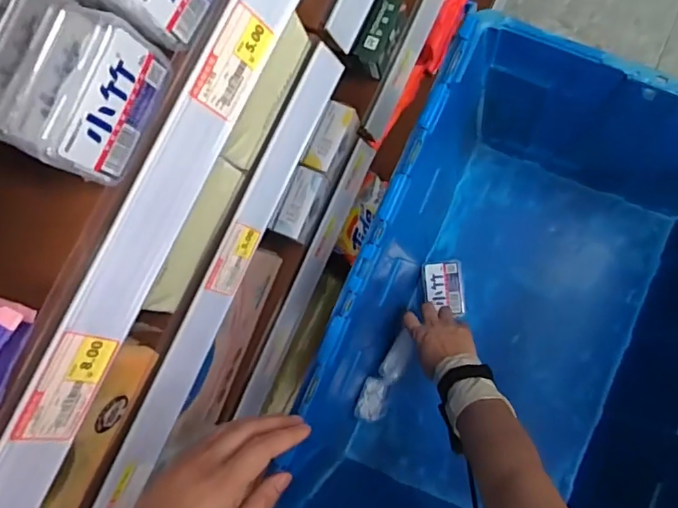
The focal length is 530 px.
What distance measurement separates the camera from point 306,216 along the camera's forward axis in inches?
29.58

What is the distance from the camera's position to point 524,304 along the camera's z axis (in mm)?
756

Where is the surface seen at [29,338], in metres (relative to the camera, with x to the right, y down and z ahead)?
(-0.181, 0.050, 0.337)

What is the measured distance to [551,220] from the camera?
0.766m

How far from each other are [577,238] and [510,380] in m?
0.233

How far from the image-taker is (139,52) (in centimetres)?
31.8

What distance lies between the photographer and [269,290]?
0.781 meters

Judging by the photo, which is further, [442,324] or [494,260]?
[494,260]

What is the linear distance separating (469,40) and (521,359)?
44.9 centimetres

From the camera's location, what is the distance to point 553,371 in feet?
2.381

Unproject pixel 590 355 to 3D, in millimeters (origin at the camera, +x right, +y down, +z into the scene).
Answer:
(359, 145, 720)

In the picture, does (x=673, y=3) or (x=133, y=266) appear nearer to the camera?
(x=133, y=266)

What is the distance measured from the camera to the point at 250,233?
54.1 centimetres

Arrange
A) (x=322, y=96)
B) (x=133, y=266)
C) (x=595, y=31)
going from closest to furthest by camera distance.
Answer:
1. (x=133, y=266)
2. (x=322, y=96)
3. (x=595, y=31)

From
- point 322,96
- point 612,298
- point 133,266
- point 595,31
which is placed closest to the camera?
point 133,266

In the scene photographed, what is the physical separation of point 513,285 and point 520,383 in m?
0.143

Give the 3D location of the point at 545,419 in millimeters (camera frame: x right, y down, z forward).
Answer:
(289, 232, 712)

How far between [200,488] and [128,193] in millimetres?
186

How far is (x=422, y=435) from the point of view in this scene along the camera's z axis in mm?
769

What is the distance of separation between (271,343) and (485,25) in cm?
51.8

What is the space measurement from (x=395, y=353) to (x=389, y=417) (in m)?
0.104

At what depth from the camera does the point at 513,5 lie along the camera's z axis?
4.399 ft

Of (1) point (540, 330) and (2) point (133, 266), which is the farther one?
(1) point (540, 330)
